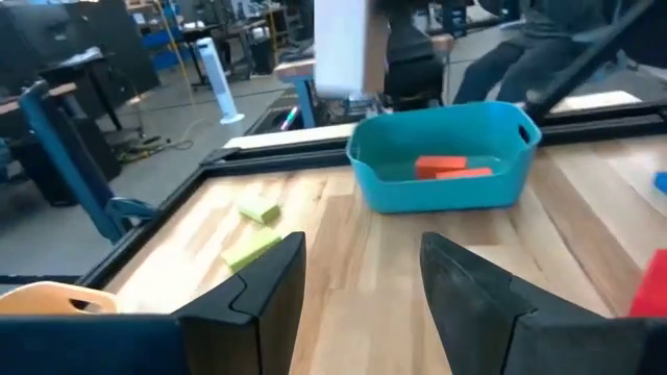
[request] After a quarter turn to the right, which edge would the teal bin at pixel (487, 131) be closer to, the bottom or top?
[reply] Bottom
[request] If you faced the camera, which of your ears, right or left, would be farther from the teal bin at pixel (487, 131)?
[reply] Right
